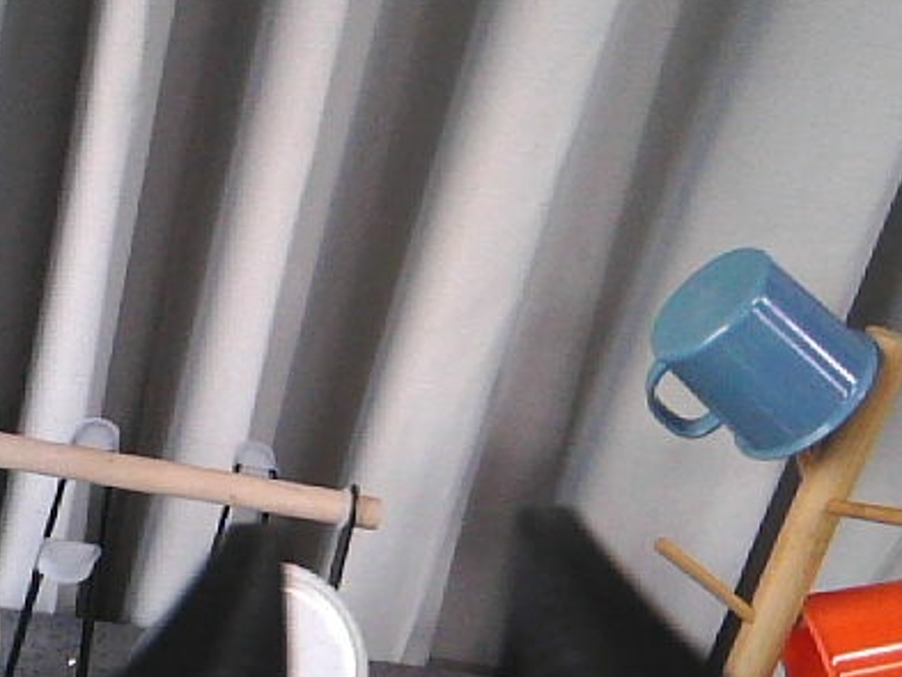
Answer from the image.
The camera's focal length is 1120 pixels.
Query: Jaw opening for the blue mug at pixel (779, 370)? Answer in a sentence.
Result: The physical width of the blue mug at pixel (779, 370) comes out to 90 millimetres.
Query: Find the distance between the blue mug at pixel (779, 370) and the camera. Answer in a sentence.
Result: The blue mug at pixel (779, 370) has a depth from the camera of 482 millimetres.
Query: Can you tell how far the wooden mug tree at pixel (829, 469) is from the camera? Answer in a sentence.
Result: The camera's distance to the wooden mug tree at pixel (829, 469) comes out to 513 millimetres.
